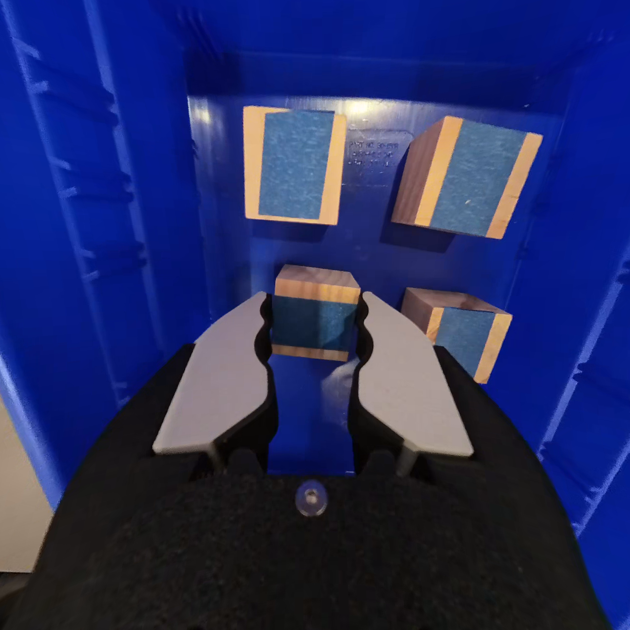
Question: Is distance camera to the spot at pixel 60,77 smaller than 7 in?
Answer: Yes.

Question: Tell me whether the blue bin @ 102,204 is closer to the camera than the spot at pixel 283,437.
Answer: Yes.

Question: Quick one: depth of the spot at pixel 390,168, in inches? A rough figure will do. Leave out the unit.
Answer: 5

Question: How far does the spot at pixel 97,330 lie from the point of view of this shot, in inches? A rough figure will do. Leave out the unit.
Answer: 3

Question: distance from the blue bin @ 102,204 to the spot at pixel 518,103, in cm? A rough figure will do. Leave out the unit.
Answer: 18

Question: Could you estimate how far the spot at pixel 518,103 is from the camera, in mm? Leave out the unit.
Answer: 128

